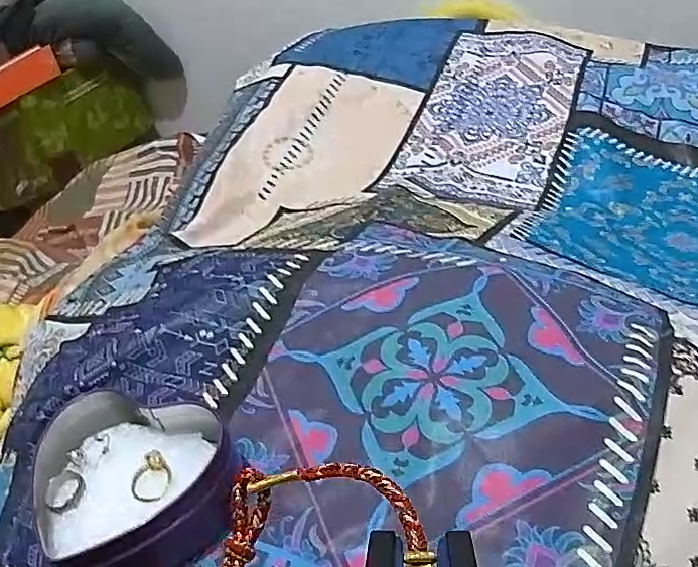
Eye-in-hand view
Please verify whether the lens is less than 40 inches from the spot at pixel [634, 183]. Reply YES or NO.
YES
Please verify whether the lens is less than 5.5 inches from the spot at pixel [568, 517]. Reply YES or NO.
NO
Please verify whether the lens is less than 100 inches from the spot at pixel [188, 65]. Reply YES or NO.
YES
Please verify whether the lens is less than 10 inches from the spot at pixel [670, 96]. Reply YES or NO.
NO
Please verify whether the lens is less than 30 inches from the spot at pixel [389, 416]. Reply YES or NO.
YES
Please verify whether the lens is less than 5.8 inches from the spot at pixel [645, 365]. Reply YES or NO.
NO
